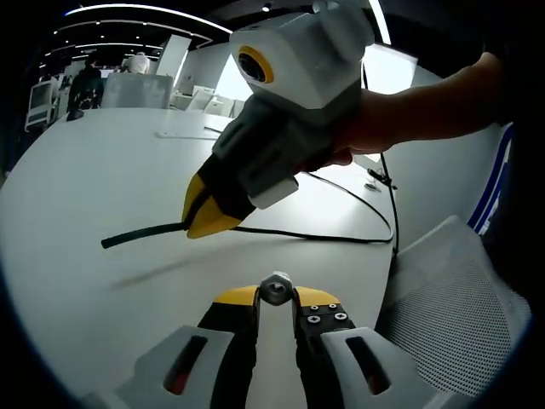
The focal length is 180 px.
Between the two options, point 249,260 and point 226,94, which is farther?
point 226,94

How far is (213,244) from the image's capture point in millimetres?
182

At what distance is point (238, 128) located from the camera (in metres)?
0.130

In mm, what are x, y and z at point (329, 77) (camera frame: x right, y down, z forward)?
(28, -65, 71)

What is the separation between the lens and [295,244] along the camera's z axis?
0.779 feet

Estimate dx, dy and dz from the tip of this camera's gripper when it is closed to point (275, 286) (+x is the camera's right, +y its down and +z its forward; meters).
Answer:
(-0.004, -0.004, -0.001)

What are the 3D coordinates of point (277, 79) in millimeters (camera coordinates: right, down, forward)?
(1, -67, 79)

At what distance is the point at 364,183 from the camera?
2.938 feet

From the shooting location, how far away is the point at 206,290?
0.133 meters

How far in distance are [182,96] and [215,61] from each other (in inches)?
105.92

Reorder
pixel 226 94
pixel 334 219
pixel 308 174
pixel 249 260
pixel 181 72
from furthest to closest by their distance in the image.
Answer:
1. pixel 181 72
2. pixel 226 94
3. pixel 308 174
4. pixel 334 219
5. pixel 249 260

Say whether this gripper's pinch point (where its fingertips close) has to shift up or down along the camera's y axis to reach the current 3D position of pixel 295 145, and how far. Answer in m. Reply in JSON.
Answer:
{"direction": "up", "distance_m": 0.097}

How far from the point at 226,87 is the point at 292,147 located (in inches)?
199.88

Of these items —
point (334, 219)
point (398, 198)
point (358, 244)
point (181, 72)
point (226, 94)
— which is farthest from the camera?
point (181, 72)

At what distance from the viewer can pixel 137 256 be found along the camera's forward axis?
12.5 cm

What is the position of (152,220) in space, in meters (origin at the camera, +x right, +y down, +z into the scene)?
(-0.139, 0.016, 0.169)

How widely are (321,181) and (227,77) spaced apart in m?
4.923

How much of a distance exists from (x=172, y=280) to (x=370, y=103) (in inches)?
8.37

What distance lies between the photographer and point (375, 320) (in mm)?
159

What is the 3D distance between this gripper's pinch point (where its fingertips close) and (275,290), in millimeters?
4

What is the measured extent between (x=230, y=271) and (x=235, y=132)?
0.410ft

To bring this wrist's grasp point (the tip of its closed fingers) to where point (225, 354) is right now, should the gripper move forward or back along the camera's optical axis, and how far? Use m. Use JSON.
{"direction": "back", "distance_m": 0.072}

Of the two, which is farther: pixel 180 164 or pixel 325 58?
pixel 180 164

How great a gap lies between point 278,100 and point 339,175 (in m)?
0.718

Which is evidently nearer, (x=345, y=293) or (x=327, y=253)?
(x=345, y=293)

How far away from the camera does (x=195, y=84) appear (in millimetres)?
4700

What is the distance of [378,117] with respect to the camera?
107mm
